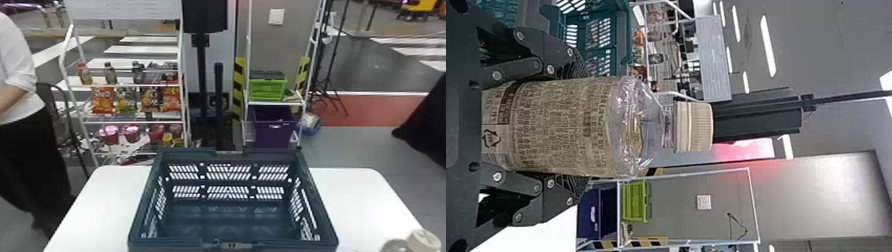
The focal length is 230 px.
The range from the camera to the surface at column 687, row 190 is 2.2 meters.
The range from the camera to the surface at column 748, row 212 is 2.0 meters.
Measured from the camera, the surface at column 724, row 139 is 1.6 meters away.
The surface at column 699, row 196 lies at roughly 2.1 meters from the camera.
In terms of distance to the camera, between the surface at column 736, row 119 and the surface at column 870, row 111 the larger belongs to the surface at column 870, row 111.
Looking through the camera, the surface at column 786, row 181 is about 2.1 meters away.
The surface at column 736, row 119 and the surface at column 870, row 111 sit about 1.4 meters from each other.
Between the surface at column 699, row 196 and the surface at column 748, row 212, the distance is 0.5 meters.
